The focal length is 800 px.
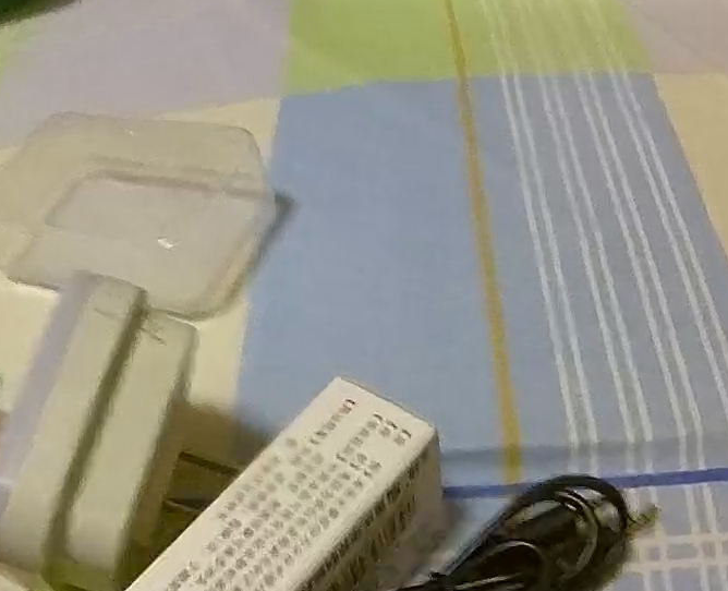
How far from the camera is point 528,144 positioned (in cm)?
27.4

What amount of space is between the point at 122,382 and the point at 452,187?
0.14 meters

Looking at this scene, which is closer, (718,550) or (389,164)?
(718,550)

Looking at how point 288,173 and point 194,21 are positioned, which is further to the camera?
point 194,21

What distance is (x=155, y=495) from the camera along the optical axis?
154 mm

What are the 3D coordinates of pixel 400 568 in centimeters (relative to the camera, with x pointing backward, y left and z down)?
(-16.5, -0.9, 5.6)

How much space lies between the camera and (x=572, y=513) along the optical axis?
169 mm

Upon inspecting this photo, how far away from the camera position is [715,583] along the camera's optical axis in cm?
16.5

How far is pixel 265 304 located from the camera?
0.770ft

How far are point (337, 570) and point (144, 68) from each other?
10.45 inches

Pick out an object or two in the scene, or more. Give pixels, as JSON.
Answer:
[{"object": "coiled black cable", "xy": [455, 581]}]

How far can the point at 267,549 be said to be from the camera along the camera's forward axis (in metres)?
0.14

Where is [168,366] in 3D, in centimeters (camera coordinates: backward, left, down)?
(-15.7, 3.8, 1.4)

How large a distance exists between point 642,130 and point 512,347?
4.44 inches

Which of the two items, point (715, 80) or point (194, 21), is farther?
point (194, 21)

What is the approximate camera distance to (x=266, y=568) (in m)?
0.14

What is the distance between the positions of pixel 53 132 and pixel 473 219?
0.563ft

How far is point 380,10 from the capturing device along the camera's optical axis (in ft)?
1.15
